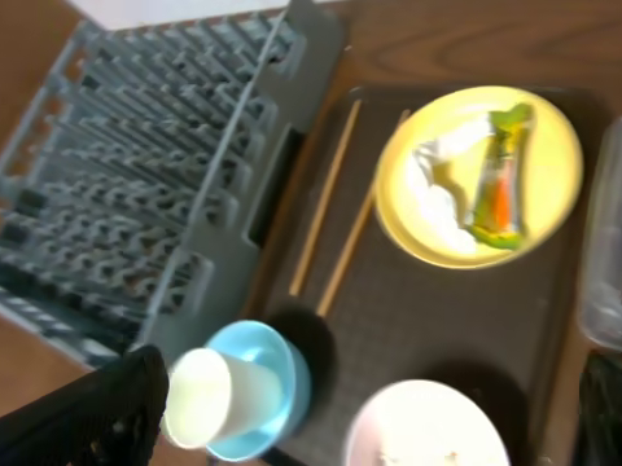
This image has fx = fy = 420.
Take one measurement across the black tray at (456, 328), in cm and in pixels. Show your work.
Physical span ≈ 28.9 cm
Opposite edges: (286, 248), (572, 305)
Span in the image = √((572 − 286)² + (305 − 248)²) = 292 px
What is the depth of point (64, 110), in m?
0.714
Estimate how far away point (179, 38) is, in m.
0.611
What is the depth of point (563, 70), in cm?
40.5
